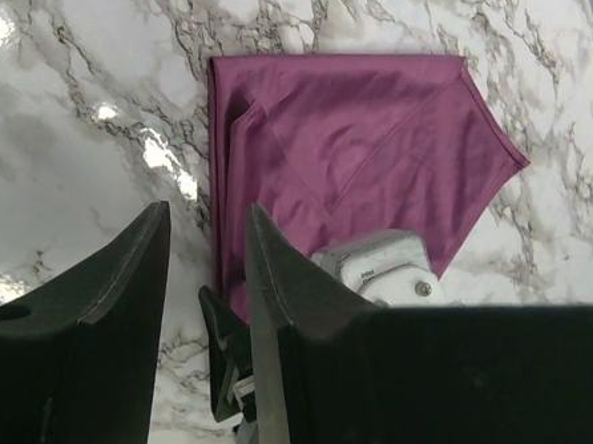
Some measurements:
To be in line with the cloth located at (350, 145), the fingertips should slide 10.1 centimetres right.
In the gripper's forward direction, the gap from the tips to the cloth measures 18.1 centimetres.
